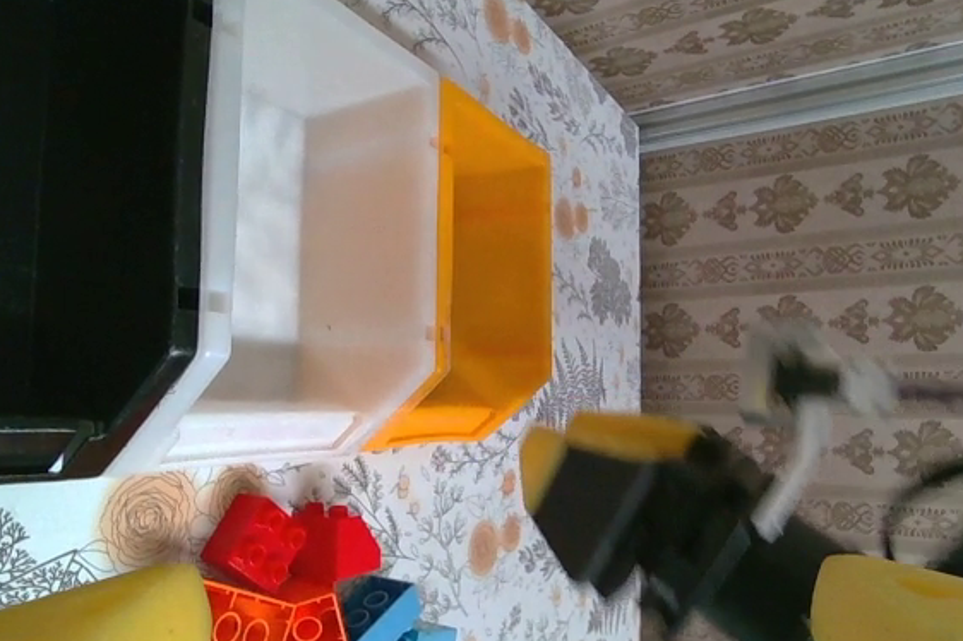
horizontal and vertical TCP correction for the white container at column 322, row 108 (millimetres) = 89 left / 34 up
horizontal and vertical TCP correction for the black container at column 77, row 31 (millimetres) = 147 left / 70 up
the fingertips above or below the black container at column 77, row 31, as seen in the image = below
